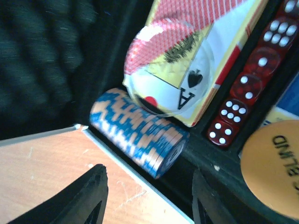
the move, not forward, that aims the claw at the card deck at (210, 56)?
A) right: 1 in; up: 2 in B) left: 1 in; up: 2 in C) right: 1 in; down: 2 in D) left: 1 in; down: 2 in
-> A) right: 1 in; up: 2 in
my fingertips and the orange disc at (273, 172), less than 6 in apart?
A) Yes B) No
-> A) Yes
What's the camera's distance to the card deck at (210, 56)?
A) 8 in B) 1 in C) 2 in D) 4 in
-> D) 4 in
